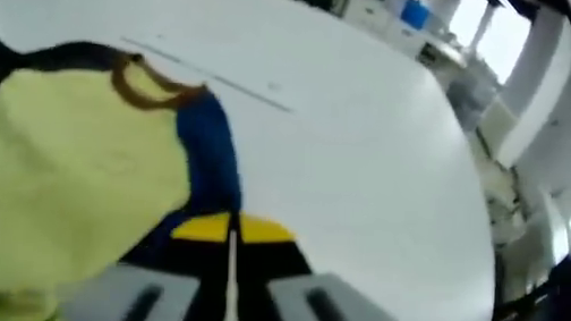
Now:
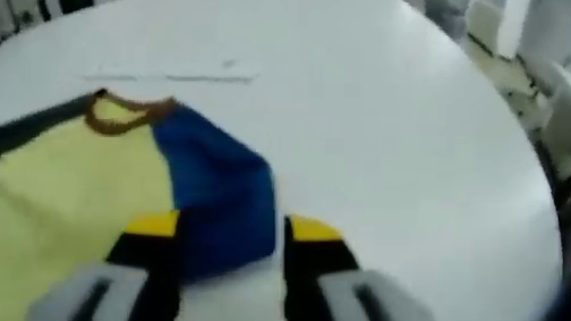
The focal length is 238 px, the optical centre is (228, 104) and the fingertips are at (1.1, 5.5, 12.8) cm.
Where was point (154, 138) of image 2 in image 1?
[175, 125]
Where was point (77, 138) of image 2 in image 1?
[99, 95]
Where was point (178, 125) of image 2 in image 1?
[202, 118]
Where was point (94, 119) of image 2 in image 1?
[122, 82]
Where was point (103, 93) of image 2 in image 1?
[138, 59]
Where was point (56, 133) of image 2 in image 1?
[78, 78]
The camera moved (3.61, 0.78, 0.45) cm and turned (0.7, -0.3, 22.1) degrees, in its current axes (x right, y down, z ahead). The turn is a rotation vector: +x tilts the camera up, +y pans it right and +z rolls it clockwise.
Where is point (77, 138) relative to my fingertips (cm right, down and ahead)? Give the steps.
In image 1: (99, 95)
Lens distortion: too large to triangulate
Depth ~ 23.6 cm
Right of the camera ~ -17.6 cm
Down from the camera ~ 4.0 cm
Offset = (right, down, depth) - fingertips = (-17.6, 4.0, 23.6) - (1.1, 5.5, 12.8) = (-18.7, -1.5, 10.8) cm
Would closing now pinch that exact spot? no
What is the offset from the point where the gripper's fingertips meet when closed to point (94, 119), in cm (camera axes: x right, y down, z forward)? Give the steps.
In image 1: (122, 82)
Lens distortion: too large to triangulate
Depth ~ 25.9 cm
Right of the camera ~ -16.4 cm
Down from the camera ~ 1.9 cm
Offset = (right, down, depth) - fingertips = (-16.4, 1.9, 25.9) - (1.1, 5.5, 12.8) = (-17.5, -3.6, 13.1) cm
Would closing now pinch that exact spot? no
